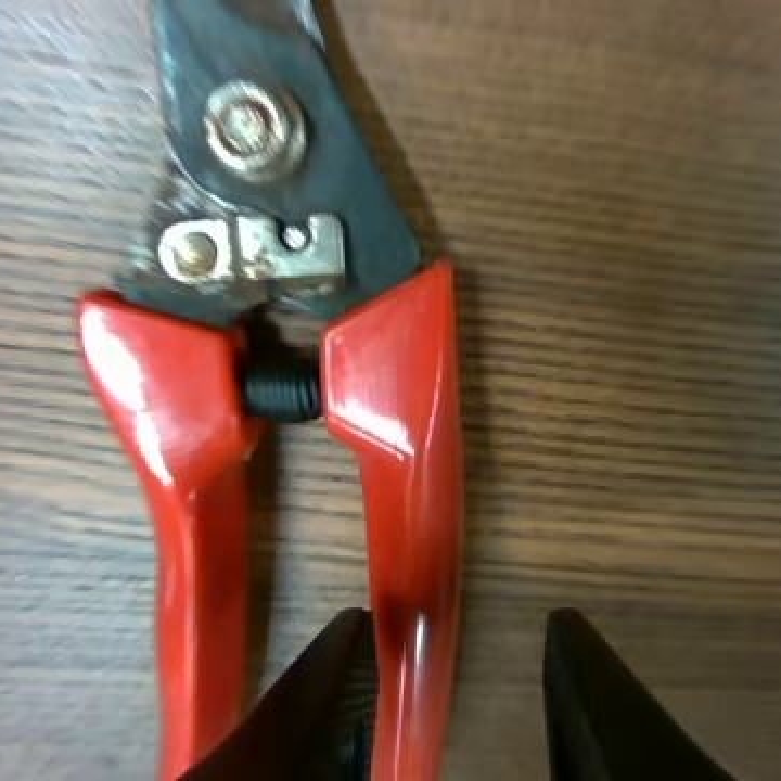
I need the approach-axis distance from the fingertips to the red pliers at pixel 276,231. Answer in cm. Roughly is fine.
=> 2 centimetres
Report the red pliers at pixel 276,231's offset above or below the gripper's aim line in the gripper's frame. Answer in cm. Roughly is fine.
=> 5 centimetres up
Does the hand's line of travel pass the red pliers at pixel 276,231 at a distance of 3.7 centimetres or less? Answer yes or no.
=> no
